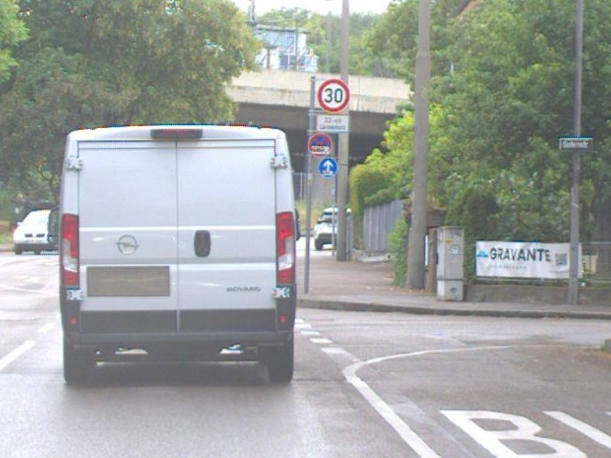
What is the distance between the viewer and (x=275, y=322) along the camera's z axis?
85.9 feet

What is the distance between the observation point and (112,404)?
2422 cm

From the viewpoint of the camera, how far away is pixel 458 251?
57071 mm

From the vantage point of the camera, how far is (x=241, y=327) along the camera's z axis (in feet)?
86.0

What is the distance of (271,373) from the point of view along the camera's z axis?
2857 centimetres

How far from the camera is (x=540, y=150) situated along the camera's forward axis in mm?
50045

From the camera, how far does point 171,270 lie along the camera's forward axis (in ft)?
85.7

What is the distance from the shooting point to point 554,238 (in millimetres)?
57364
